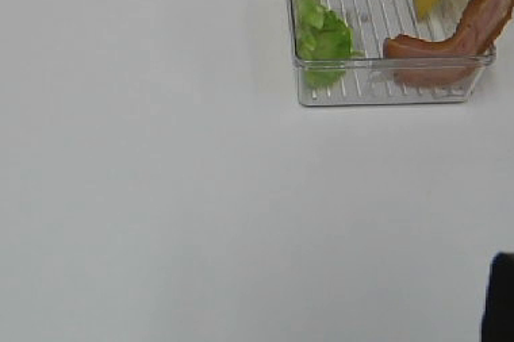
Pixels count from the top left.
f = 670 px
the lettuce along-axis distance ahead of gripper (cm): 36.8
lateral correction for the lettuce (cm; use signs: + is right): +6.9
